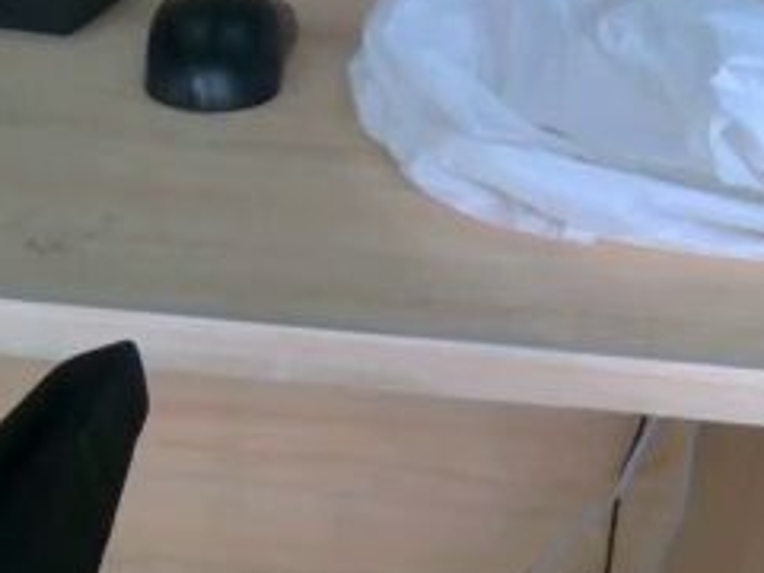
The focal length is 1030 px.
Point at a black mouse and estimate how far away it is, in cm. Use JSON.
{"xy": [221, 33], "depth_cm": 36.9}
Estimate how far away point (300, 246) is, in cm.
29.7
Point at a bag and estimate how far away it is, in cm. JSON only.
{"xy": [717, 52], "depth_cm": 24.3}
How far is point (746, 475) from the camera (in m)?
0.668
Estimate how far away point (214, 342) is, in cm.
26.5
